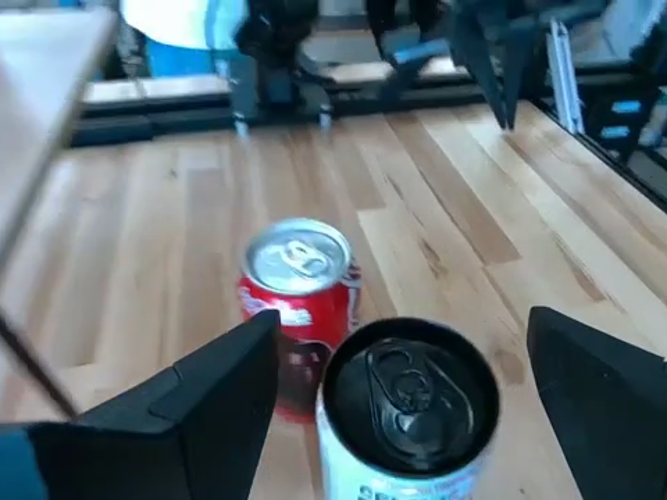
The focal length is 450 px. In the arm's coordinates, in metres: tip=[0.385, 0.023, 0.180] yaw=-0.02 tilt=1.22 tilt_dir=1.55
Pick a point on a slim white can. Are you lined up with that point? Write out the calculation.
Slim white can: pixel (402, 415)
Spot straight below the gripper: (400, 398)
Gap right in the picture ≈ 0.001 m
Gap up in the picture ≈ -0.005 m
Picture right, in the arm's axes = (cos(yaw), sin(yaw)) = (cos(-0.02), sin(-0.02)) = (1.000, -0.020)
Picture up, in the arm's axes = (-sin(yaw), cos(yaw)) = (0.020, 1.000)
Move = gap right × picture right + gap up × picture up = 0.001 × (1.000, -0.020) + (-0.005) × (0.020, 1.000) = (0.001, -0.005) m
Goal = tip + move = (0.385, 0.023) + (0.001, -0.005) = (0.386, 0.018) m
Distance to move = √(0.001² + (-0.005)²) = 0.005 m
Lined up (within 0.02 m)? 0.005 < 0.02, so yes
